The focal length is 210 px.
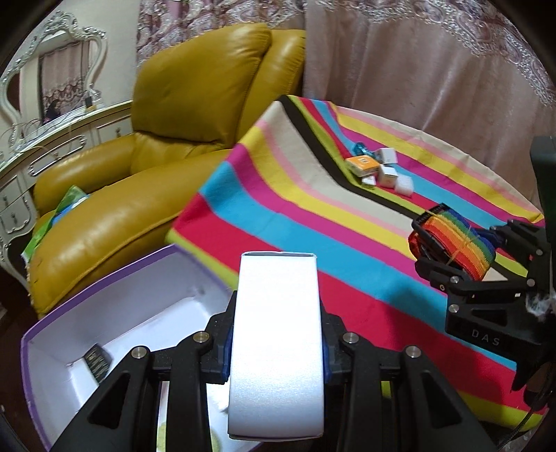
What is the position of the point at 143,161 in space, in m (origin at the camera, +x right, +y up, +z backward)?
(-0.502, 0.279, -0.677)

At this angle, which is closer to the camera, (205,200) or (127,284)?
(127,284)

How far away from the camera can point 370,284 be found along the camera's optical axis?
24.6 centimetres

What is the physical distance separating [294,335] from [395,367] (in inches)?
1.76

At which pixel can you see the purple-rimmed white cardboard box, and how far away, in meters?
(106, 281), 0.213 meters

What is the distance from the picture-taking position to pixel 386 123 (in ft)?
1.669

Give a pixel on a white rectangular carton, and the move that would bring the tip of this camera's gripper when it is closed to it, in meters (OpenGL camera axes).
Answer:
(276, 344), offset (0.001, -0.010, 0.052)

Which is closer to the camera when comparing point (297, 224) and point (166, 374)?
point (166, 374)

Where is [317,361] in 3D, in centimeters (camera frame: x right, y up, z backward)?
(1.7, -5.0, -7.3)

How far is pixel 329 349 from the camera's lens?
0.245 feet

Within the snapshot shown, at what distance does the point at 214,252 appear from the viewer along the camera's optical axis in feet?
0.888

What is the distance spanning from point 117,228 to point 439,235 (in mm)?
387

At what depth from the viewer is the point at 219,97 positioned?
44.6cm

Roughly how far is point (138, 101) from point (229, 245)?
0.797 metres

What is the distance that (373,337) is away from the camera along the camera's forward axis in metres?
0.193

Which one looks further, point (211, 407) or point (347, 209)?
point (347, 209)

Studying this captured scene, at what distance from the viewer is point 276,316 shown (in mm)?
87

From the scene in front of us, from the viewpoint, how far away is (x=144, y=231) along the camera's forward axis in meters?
0.279

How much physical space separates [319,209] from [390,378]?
0.321 m
